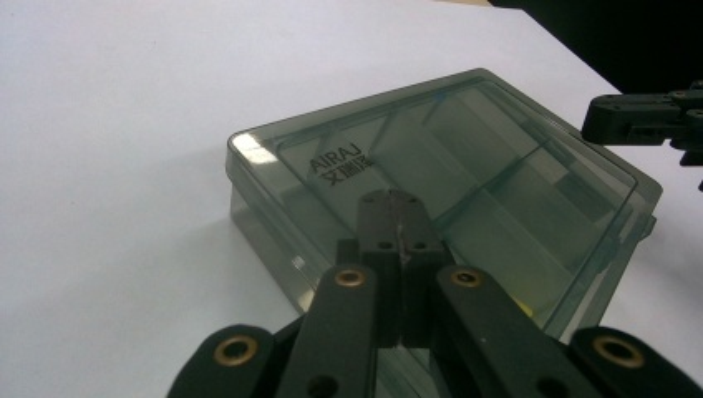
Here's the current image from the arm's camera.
> Is pixel (335, 97) at a shallower depth than pixel (685, 231)?
yes
> Is pixel (151, 307) at a shallower depth than pixel (591, 108)?
yes
> Is pixel (156, 189) at a shallower depth than pixel (274, 224)?
no
> Estimate depth: pixel (660, 155).
39.5 cm
